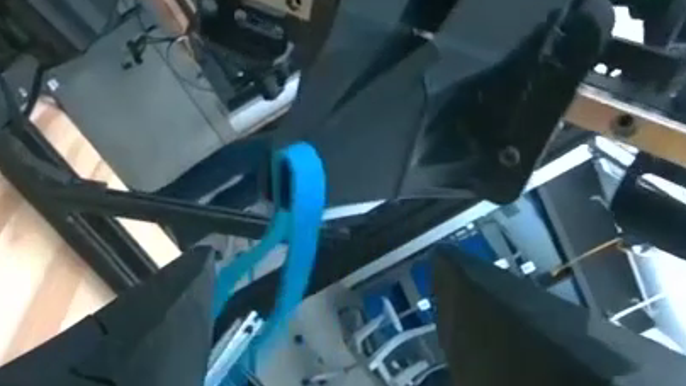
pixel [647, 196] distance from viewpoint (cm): 16.8
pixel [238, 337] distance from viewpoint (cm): 57.5
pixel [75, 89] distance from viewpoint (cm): 250.3
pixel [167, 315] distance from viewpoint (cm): 7.2
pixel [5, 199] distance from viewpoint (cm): 46.7
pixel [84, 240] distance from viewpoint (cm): 52.6
